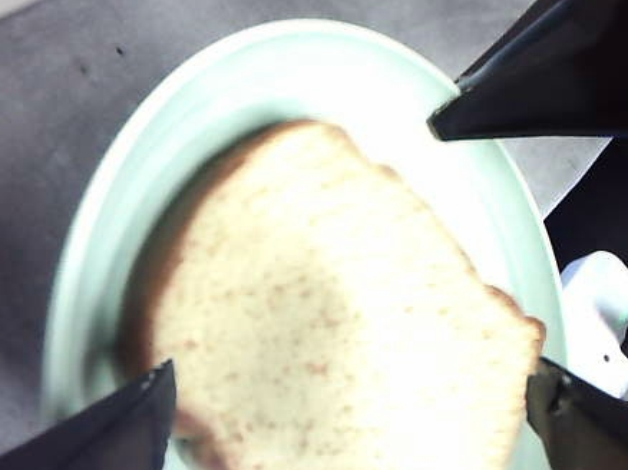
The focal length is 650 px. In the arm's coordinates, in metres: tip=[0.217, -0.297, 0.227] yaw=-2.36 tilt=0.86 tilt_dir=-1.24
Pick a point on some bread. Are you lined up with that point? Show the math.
Bread: pixel (330, 364)
Spot straight below the gripper: (297, 405)
Offset right in the picture ≈ 0.008 m
Offset up in the picture ≈ 0.010 m
Picture right, in the arm's axes = (cos(yaw), sin(yaw)) = (cos(-2.36), sin(-2.36)) = (-0.710, -0.704)
Picture up, in the arm's axes = (-sin(yaw), cos(yaw)) = (0.704, -0.710)
Move = offset right * picture right + offset up * picture up = 0.008 * (-0.710, -0.704) + 0.010 * (0.704, -0.710) = (0.001, -0.013) m
Target = tip + move = (0.217, -0.297) + (0.001, -0.013) = (0.218, -0.310) m
Distance to move = sqrt(0.001^2 + (-0.013)^2) = 0.013 m
Lined up (within 0.02 m)? 0.013 < 0.02, so yes
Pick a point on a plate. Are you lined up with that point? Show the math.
Plate: pixel (101, 235)
Spot straight below the gripper: (297, 405)
Offset right in the picture ≈ -0.050 m
Offset up in the picture ≈ 0.032 m
Picture right, in the arm's axes = (cos(yaw), sin(yaw)) = (cos(-2.36), sin(-2.36)) = (-0.710, -0.704)
Picture up, in the arm's axes = (-sin(yaw), cos(yaw)) = (0.704, -0.710)
Move = offset right * picture right + offset up * picture up = -0.050 * (-0.710, -0.704) + 0.032 * (0.704, -0.710) = (0.058, 0.012) m
Target = tip + move = (0.217, -0.297) + (0.058, 0.012) = (0.275, -0.285) m
Distance to move = sqrt(0.058^2 + 0.012^2) = 0.059 m
Lined up (within 0.02 m)? 0.059 >= 0.02, so no
